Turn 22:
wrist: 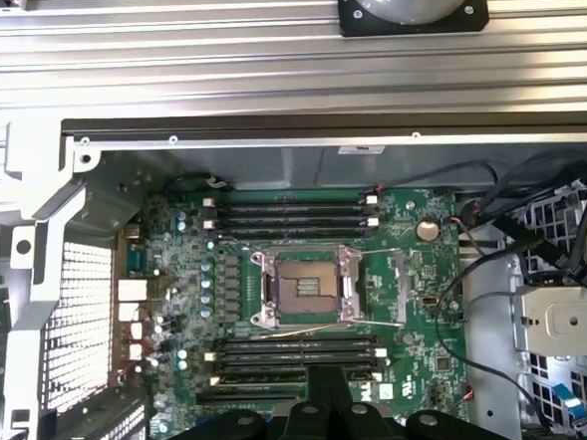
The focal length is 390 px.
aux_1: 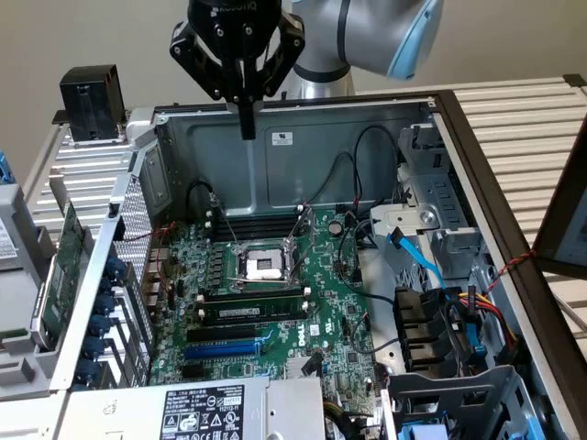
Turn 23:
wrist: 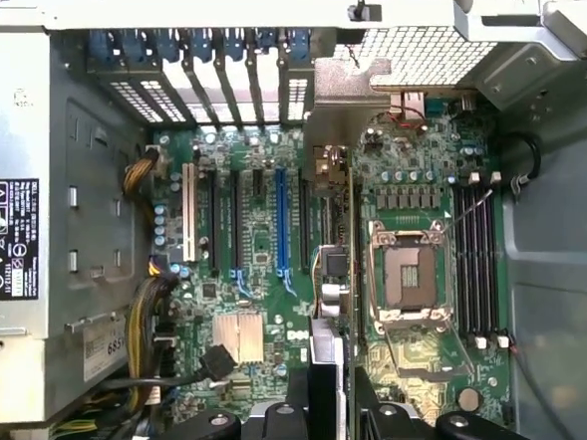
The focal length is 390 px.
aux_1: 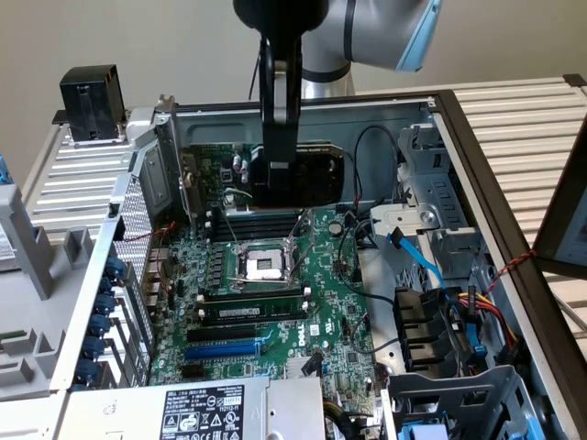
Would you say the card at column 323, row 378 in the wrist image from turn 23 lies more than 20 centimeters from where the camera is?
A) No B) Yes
A)

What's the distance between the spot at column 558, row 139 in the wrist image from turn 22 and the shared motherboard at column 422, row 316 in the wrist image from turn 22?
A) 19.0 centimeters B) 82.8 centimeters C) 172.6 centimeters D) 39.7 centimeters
A)

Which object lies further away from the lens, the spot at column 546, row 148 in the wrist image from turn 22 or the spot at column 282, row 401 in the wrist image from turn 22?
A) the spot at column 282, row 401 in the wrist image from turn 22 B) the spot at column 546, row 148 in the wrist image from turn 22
A)

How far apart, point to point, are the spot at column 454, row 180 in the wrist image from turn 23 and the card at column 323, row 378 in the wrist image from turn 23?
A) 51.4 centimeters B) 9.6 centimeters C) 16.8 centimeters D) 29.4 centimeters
D)

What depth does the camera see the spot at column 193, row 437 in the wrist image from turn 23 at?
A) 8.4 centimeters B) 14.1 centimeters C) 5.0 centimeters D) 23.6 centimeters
A)

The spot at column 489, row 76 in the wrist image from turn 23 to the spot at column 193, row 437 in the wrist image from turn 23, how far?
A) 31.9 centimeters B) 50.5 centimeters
A)

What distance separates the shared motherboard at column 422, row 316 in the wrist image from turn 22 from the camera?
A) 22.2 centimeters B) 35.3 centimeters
B)

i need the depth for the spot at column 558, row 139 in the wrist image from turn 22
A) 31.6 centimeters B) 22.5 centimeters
B)

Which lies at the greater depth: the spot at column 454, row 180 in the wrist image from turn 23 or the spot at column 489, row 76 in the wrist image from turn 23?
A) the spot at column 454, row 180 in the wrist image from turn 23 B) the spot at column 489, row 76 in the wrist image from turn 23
A)

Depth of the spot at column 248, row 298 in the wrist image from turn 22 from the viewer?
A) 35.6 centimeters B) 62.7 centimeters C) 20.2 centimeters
A)

